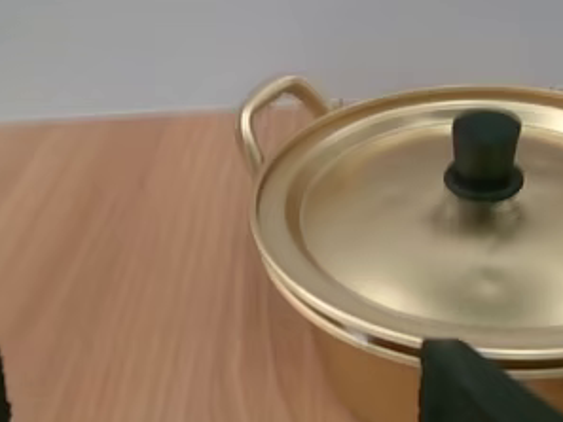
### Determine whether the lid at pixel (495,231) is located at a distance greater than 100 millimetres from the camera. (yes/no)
yes

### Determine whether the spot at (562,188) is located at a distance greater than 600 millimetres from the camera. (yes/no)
no

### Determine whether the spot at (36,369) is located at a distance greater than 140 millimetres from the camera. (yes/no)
yes

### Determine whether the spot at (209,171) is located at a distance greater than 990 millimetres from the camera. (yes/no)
no

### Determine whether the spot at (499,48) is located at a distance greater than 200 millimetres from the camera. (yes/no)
yes

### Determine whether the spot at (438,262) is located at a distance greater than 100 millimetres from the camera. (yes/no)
yes

